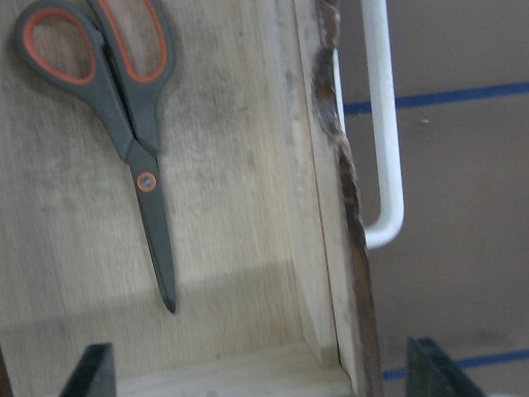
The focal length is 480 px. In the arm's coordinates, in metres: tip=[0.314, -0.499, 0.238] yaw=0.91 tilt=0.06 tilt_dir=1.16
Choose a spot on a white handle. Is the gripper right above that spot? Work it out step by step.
White handle: at (387, 131)
Where the gripper would land: (230, 258)
Offset right in the image: about 0.082 m
Offset up in the image: about 0.072 m
Image right, in the arm's axes = (cos(yaw), sin(yaw)) = (cos(0.91), sin(0.91)) = (0.614, 0.790)
Image up, in the arm's axes = (-sin(yaw), cos(yaw)) = (-0.790, 0.614)
Move = offset right * image right + offset up * image up = 0.082 * (0.614, 0.790) + 0.072 * (-0.790, 0.614) = (-0.007, 0.109) m
Goal = tip + move = (0.314, -0.499) + (-0.007, 0.109) = (0.307, -0.390) m
Length of the move = sqrt((-0.007)^2 + 0.109^2) = 0.109 m
Lined up (within 0.02 m)? 0.109 >= 0.02, so no
